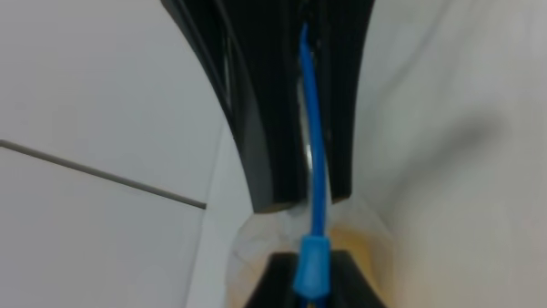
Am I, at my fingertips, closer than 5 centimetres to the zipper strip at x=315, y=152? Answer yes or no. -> yes
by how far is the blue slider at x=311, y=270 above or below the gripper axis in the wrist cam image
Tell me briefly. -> The blue slider at x=311, y=270 is 1.6 centimetres up.
